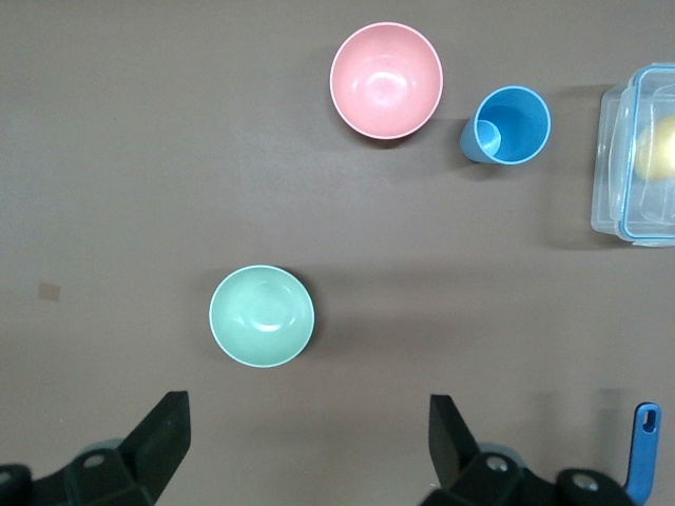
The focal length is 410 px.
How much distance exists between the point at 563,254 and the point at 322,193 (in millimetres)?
342

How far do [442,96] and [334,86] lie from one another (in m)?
0.146

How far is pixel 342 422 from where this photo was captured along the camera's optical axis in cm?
59.2

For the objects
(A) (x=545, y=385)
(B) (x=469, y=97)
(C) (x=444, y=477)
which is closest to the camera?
(C) (x=444, y=477)

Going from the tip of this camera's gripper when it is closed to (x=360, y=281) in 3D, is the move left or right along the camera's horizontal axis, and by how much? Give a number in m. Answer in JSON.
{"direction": "right", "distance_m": 0.038}

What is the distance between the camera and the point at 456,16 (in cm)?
52.4

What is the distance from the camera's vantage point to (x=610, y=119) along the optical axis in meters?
0.518

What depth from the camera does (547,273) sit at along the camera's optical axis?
0.562 meters

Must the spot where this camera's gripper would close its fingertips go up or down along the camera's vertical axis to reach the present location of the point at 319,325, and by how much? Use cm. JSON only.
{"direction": "down", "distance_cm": 4.0}

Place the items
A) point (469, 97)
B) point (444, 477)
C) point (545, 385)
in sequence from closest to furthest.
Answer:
point (444, 477), point (469, 97), point (545, 385)

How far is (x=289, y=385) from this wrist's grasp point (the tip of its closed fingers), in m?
0.447

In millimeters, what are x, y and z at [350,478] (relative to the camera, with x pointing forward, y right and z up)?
(602, 16, -332)

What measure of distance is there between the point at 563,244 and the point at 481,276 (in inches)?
4.75

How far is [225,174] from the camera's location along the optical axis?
0.552 metres

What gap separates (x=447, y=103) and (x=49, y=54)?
53.1 cm

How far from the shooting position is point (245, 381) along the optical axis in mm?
588

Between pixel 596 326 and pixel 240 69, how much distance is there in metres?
0.602

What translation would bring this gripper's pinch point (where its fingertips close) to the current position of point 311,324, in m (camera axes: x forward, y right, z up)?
(0.364, -0.026, -0.030)

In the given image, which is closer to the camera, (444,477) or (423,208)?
(444,477)

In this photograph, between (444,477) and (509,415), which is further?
(509,415)

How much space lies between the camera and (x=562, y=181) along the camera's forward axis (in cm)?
54.7

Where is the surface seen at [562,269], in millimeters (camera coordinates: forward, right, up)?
(561, 308, -20)

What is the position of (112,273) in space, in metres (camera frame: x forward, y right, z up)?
(0.570, -0.320, -0.027)

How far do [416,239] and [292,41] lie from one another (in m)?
0.308

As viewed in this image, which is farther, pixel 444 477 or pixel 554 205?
pixel 554 205

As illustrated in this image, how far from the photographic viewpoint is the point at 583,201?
0.550m

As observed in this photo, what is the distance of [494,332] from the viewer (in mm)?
572
